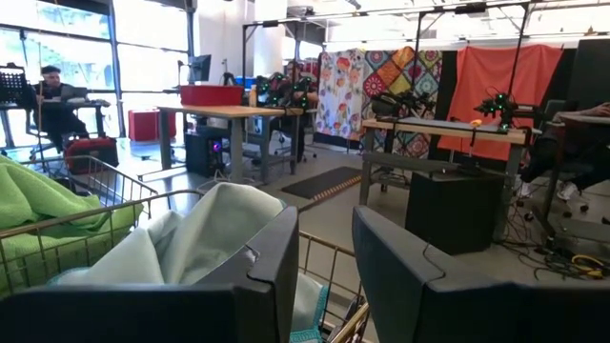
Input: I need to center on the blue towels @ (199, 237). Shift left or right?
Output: left
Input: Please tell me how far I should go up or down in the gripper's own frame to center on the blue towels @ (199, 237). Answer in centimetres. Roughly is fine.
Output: down 9 cm
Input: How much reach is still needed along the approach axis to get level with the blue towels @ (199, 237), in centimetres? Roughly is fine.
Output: ~14 cm
